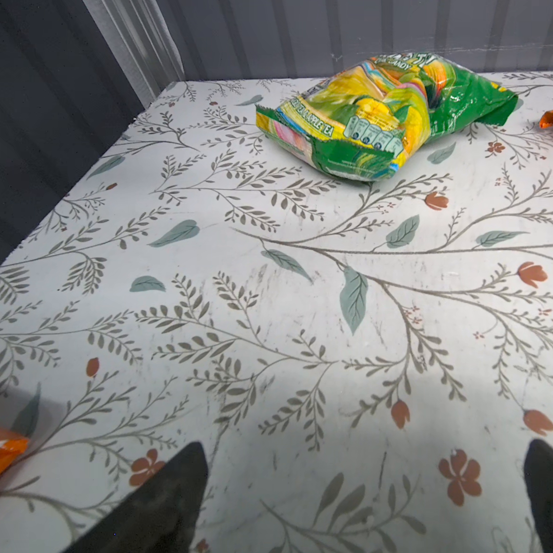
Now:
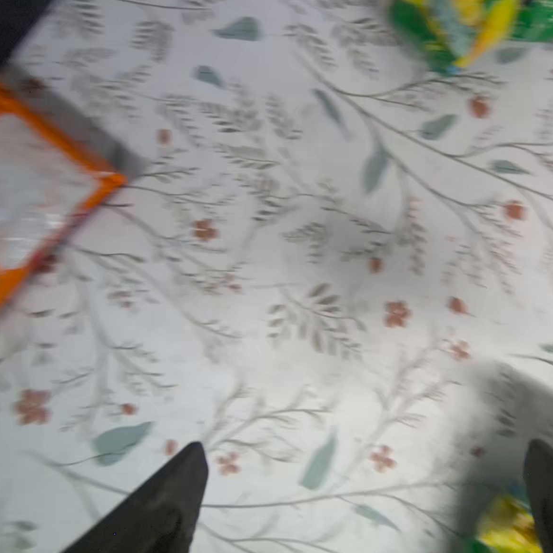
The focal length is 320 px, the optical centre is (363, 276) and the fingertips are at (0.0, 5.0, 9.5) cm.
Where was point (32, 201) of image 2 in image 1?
out of view
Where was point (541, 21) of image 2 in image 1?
[454, 110]
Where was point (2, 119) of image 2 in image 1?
out of view
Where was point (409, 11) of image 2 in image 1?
[332, 146]
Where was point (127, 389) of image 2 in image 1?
out of view
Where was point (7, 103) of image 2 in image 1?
out of view
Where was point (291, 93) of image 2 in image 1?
[239, 264]
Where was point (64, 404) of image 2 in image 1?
out of view
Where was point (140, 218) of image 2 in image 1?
[47, 494]
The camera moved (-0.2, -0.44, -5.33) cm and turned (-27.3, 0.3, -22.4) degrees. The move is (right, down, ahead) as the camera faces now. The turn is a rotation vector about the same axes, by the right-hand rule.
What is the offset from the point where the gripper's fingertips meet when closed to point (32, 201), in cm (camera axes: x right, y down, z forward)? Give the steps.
Same point in image 1: out of view, so can't triangulate
Estimated depth ~ 17.3 cm
Right of the camera ~ -17.9 cm
Down from the camera ~ -3.8 cm
Offset = (right, down, depth) - fingertips = (-17.9, -3.8, 17.3) - (0.0, 5.0, 9.5) = (-17.9, -8.8, 7.8) cm
Would closing now pinch that exact spot? no
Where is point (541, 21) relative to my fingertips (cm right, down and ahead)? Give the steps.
Same point in image 1: (454, 110)
Lens distortion: small
Corrected for the turn = (454, 110) rotated by (27.3, -0.3, 22.4) degrees = (615, -82)
Parallax in y = -82 - 21 = -103 px
Pixels from centre = -82 - 276 = -358 px
Depth = (focal length * move down - pixels from centre * move ahead) / parallax = (320 * (-0.44) - (-358) * (-5.33)) / (-103) = (-140.8 - 1908.14) / (-103) = -2048.94 / (-103) = 19.9 cm
Right of the camera ~ 11.0 cm
Down from the camera ~ -14.9 cm
Offset = (right, down, depth) - fingertips = (11.0, -14.9, 19.9) - (0.0, 5.0, 9.5) = (11.0, -19.9, 10.4) cm
Would closing now pinch that exact spot? no
